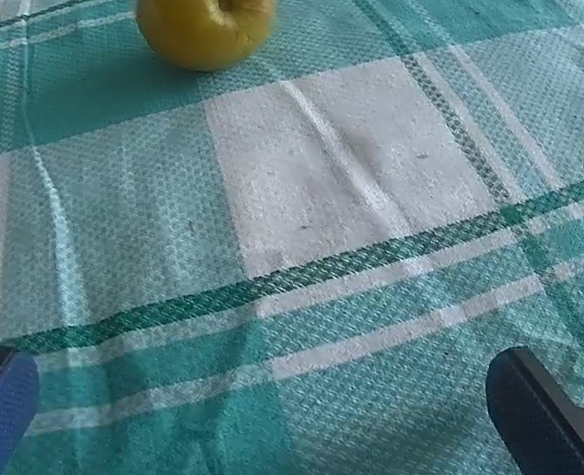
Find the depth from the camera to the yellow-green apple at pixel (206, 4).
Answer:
about 16.0 centimetres
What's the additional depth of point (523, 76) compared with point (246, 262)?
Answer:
about 3.9 centimetres
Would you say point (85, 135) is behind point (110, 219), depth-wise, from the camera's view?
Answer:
yes
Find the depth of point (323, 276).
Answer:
about 13.9 centimetres
